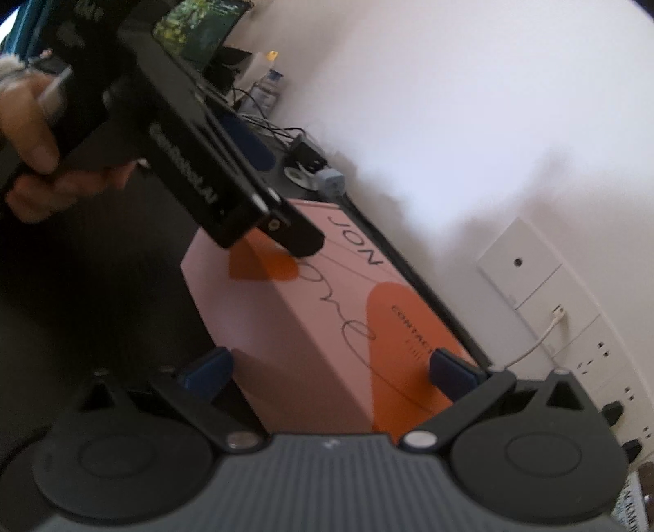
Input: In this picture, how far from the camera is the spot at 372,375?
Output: 0.127 m
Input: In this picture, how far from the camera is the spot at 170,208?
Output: 0.219 m
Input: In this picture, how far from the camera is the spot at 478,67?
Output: 0.338 m
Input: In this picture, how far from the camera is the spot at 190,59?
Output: 0.463 m
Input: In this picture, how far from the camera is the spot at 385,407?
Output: 0.117 m
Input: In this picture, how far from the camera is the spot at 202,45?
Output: 0.450 m
